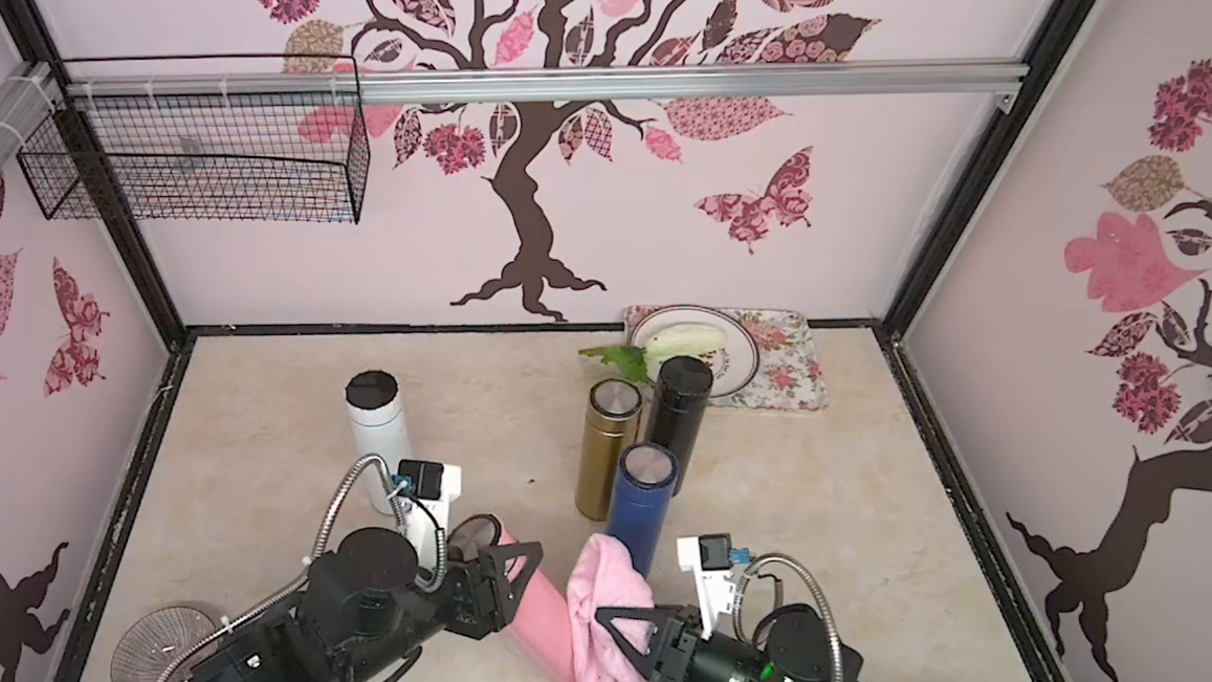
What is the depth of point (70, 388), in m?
0.986
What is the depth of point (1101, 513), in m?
0.842
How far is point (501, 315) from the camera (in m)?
1.255
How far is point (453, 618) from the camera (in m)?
0.617
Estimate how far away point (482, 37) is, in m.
0.923
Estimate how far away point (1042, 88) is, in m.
0.937
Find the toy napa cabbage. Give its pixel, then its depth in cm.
(665, 342), 115.5 cm
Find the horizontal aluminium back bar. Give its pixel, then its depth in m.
(78, 79), 0.930 m
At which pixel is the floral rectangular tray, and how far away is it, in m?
(790, 376), 1.175 m
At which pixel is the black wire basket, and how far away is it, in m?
(85, 157), 0.980 m
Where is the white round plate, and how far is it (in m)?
(704, 332), 1.168 m
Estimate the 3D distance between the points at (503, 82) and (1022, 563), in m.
0.920
